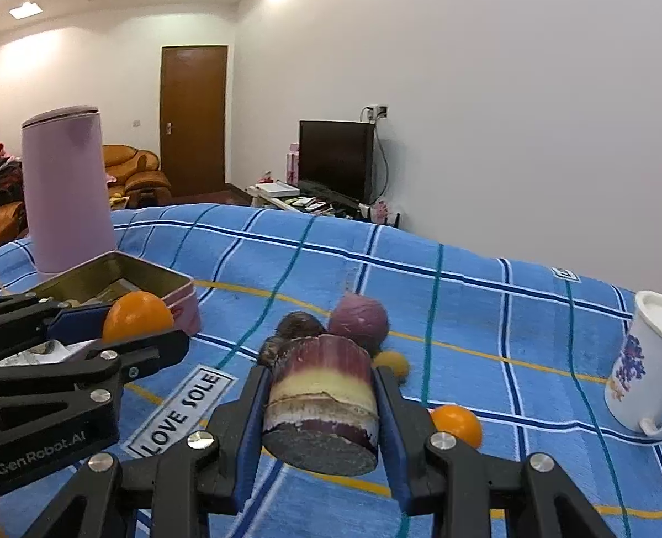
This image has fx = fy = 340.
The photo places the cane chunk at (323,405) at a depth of 0.09 m.
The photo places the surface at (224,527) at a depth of 0.13 m.
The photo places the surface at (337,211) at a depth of 1.82 m.
